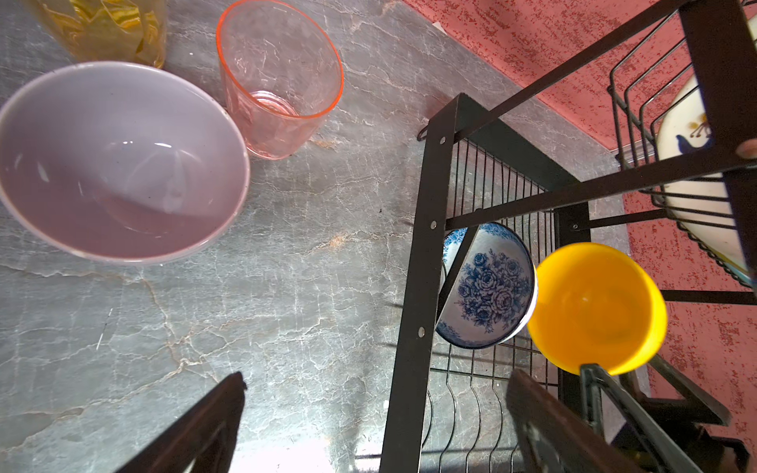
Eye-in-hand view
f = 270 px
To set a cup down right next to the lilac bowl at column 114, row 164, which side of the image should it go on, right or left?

left

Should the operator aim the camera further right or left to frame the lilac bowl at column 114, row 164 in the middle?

left

